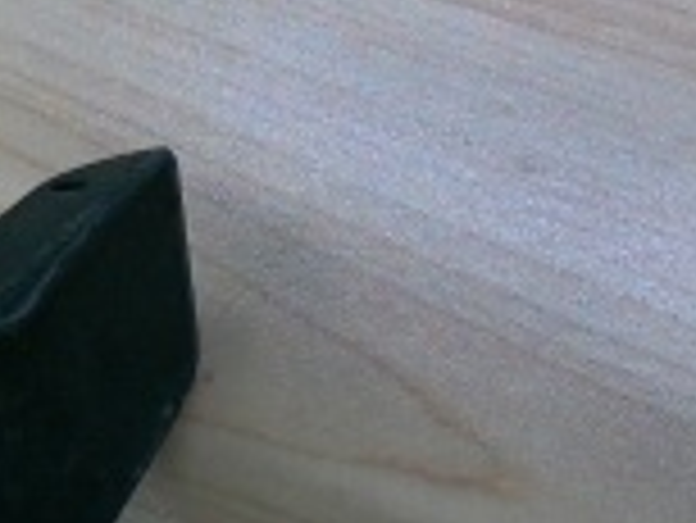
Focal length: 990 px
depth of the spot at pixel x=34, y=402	2.7 inches
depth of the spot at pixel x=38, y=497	2.7 inches
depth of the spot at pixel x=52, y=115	4.7 inches
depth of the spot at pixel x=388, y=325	4.1 inches
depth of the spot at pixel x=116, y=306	3.0 inches
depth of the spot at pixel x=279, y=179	4.4 inches
